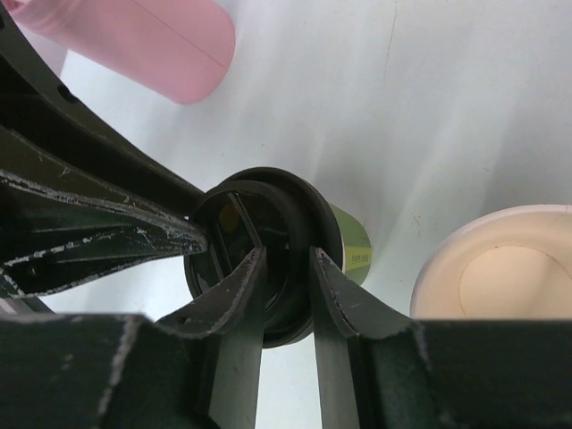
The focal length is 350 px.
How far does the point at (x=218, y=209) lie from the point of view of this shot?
The estimated depth of the point at (x=218, y=209) from the camera is 0.176 m.
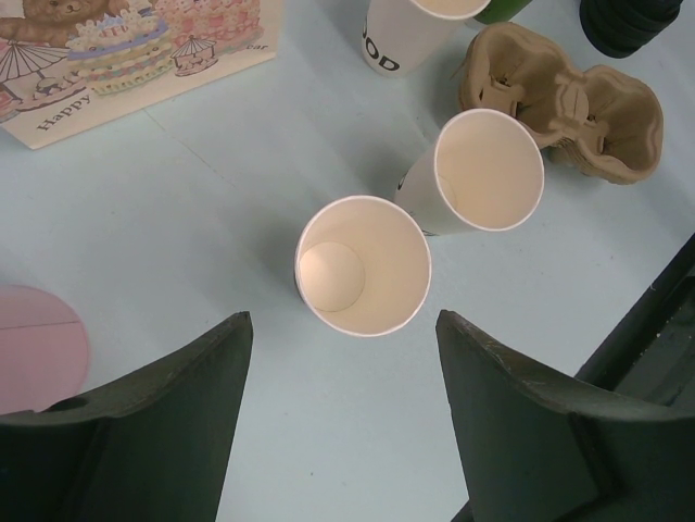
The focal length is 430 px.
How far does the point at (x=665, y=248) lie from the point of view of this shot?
The estimated depth of the point at (x=665, y=248) from the camera is 0.472 m.
